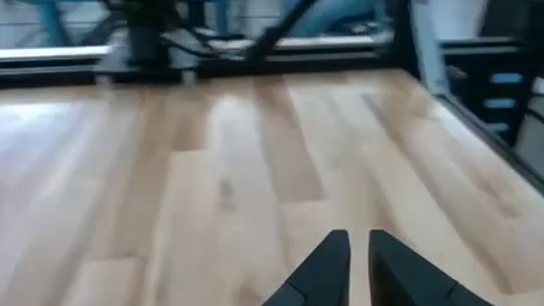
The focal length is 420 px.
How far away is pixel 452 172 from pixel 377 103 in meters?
0.166

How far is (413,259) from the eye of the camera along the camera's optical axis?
8.3 centimetres

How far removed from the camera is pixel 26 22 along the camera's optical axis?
185.90 inches

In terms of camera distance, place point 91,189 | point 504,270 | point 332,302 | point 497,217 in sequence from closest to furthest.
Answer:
point 332,302
point 504,270
point 497,217
point 91,189

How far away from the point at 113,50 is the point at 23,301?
17.35 inches

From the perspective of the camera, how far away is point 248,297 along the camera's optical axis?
0.837 ft

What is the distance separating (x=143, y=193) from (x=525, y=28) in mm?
635

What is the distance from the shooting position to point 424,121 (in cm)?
46.0

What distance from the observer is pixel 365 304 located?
243 millimetres

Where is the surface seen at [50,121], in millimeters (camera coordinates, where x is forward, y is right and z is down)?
(495, -242, -34)

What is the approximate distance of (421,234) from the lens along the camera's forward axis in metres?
0.294

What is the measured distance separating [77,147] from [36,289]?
193mm

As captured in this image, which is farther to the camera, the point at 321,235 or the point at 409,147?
the point at 409,147

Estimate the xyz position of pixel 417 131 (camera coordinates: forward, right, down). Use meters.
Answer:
(0.439, 0.159, -0.023)

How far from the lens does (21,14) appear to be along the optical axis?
499.6 cm

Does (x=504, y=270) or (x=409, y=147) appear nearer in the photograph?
(x=504, y=270)

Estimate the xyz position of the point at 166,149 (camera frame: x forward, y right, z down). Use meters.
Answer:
(0.427, -0.103, -0.002)

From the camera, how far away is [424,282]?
0.233 ft

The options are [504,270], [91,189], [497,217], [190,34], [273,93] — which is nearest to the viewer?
[504,270]

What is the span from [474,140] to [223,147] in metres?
0.259

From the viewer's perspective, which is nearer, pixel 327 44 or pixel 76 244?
pixel 76 244

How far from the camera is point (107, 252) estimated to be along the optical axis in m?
0.300

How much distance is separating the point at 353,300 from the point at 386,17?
0.466 m
